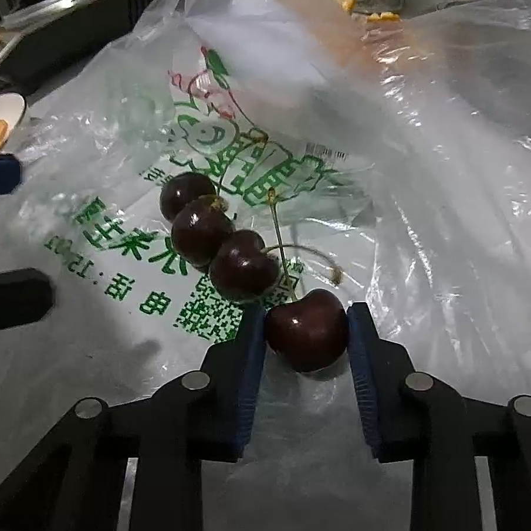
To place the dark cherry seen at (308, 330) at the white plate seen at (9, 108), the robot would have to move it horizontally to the left in the image.
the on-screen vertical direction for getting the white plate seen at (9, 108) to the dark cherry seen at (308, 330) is down
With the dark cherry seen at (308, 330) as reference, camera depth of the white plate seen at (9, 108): farther.
